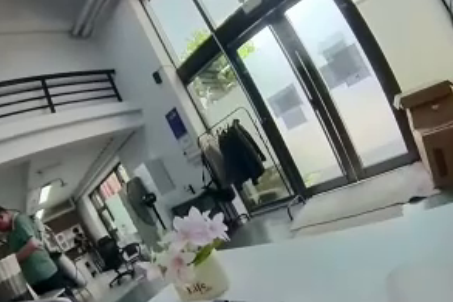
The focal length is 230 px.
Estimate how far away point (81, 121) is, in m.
3.19
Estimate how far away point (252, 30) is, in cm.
275.1
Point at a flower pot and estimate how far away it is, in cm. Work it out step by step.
Pixel: (211, 281)
Edge pixels: (182, 301), (224, 268)
Size in pixels = sqrt((224 - 182)^2 + (301 - 268)^2) = 53 px
True size ≈ 11.0 cm
Distance from the camera = focal length * true size / size in pixels = 230 * 11.0 / 53 = 47.7 cm
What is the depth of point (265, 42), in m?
2.77
